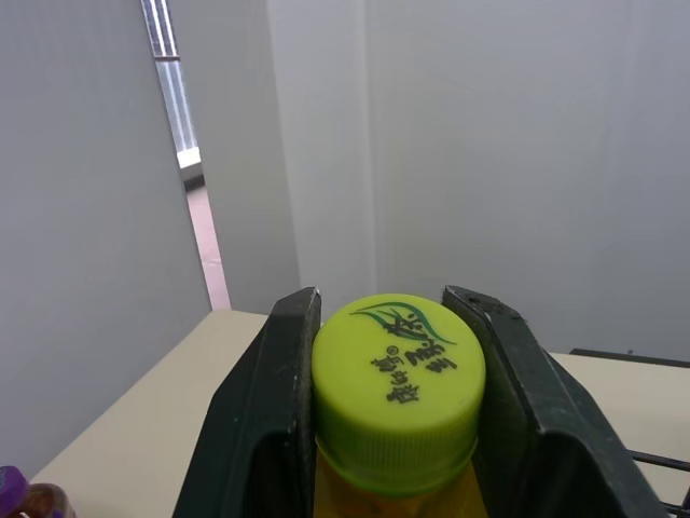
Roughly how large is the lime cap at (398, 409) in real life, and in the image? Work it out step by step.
Actual size ≈ 3.6 cm
Endpoints: (398, 295), (398, 495)
Size in the image = 495 - 295 = 200 px
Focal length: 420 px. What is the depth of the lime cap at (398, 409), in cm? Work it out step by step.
Depth = focal length · actual size / size in the image = 420 · 3.6 / 200 = 7.6 cm
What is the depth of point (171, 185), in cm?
81.9
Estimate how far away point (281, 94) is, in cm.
76.1
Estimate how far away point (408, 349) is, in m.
0.074
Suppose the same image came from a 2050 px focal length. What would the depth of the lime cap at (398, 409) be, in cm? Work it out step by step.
Depth = focal length · actual size / size in the image = 2050 · 3.6 / 200 = 36.9 cm
